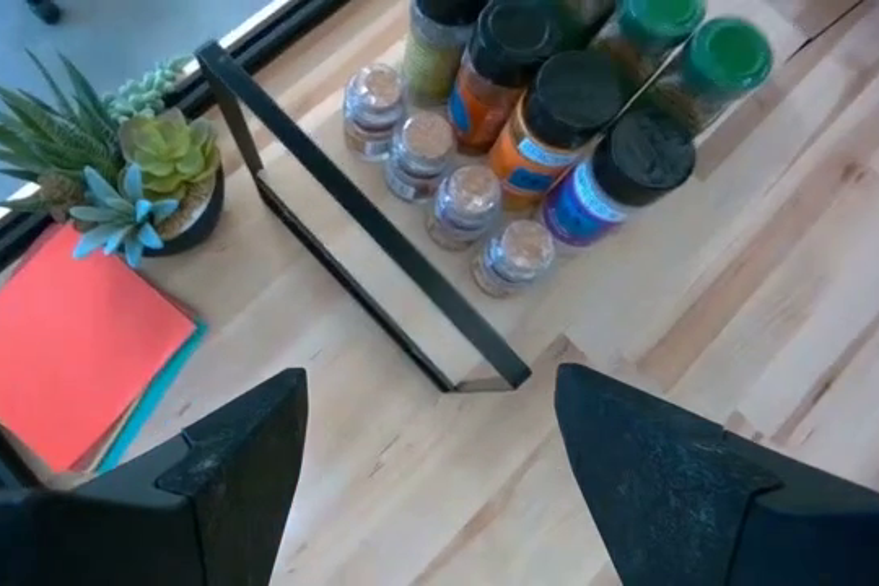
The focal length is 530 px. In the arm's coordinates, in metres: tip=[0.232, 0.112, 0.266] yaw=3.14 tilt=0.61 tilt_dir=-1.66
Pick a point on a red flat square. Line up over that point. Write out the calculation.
Red flat square: at (69, 341)
Where the gripper would land: (373, 422)
Error right in the picture ≈ -0.205 m
Error up in the picture ≈ 0.053 m
Picture right, in the arm's axes = (cos(yaw), sin(yaw)) = (cos(3.14), sin(3.14)) = (-1.000, 0.002)
Picture up, in the arm's axes = (-sin(yaw), cos(yaw)) = (-0.002, -1.000)
Move = error right × picture right + error up × picture up = -0.205 × (-1.000, 0.002) + 0.053 × (-0.002, -1.000) = (0.205, -0.053) m
Goal = tip + move = (0.232, 0.112) + (0.205, -0.053) = (0.437, 0.059) m
Distance to move = √(0.205² + (-0.053)²) = 0.212 m
Lined up already (within 0.02 m)? 0.212 ≥ 0.02, so no
